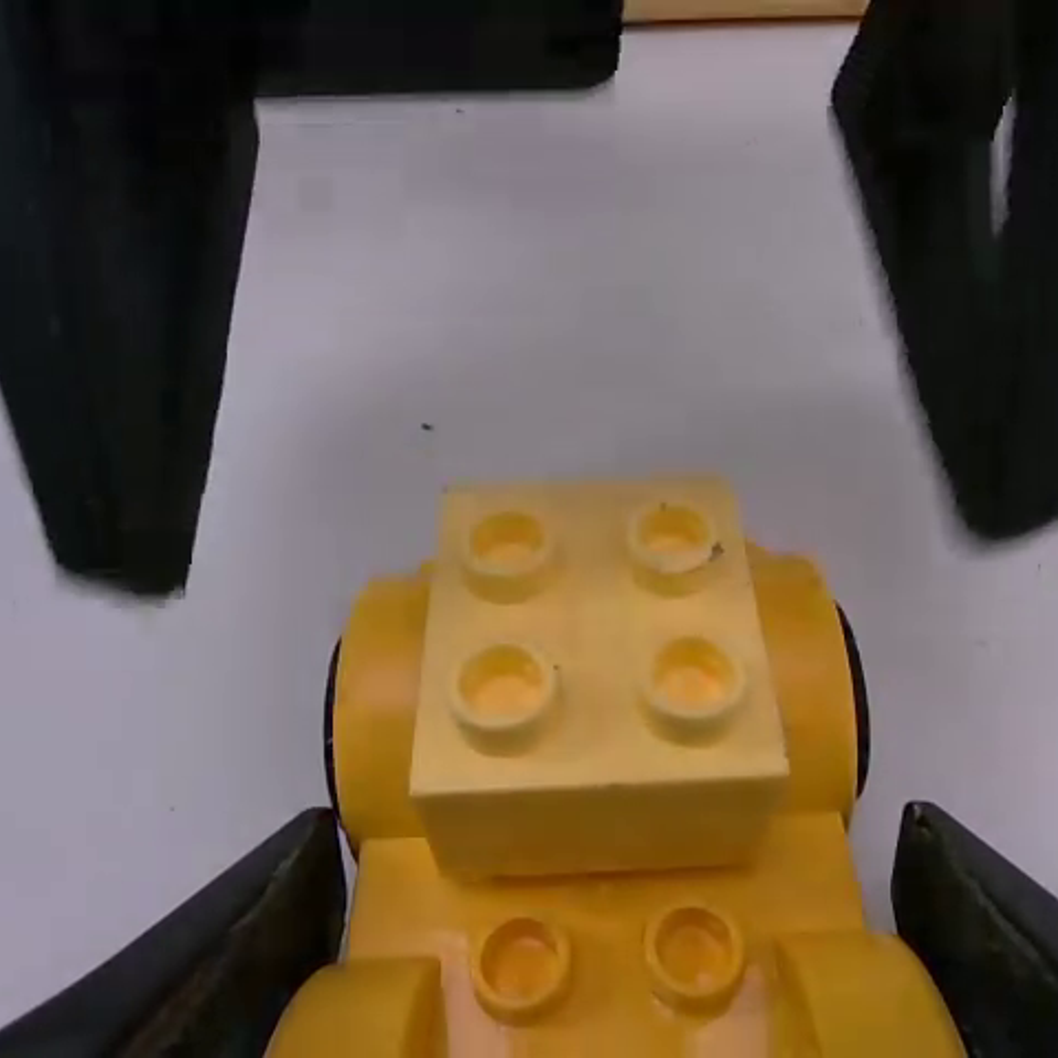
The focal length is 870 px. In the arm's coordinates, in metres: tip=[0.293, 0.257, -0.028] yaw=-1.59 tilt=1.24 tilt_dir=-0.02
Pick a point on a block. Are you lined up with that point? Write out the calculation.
Block: pixel (598, 726)
Spot straight below the gripper: (623, 856)
Offset right in the picture ≈ -0.002 m
Offset up in the picture ≈ -0.001 m
Picture right, in the arm's axes = (cos(yaw), sin(yaw)) = (cos(-1.59), sin(-1.59)) = (-0.019, -1.000)
Picture up, in the arm's axes = (-sin(yaw), cos(yaw)) = (1.000, -0.019)
Move = offset right × picture right + offset up × picture up = -0.002 × (-0.019, -1.000) + (-0.001) × (1.000, -0.019) = (-0.001, 0.002) m
Goal = tip + move = (0.293, 0.257) + (-0.001, 0.002) = (0.292, 0.259) m
Distance to move = √((-0.001)² + 0.002²) = 0.002 m
Lined up (within 0.02 m)? 0.002 < 0.02, so yes
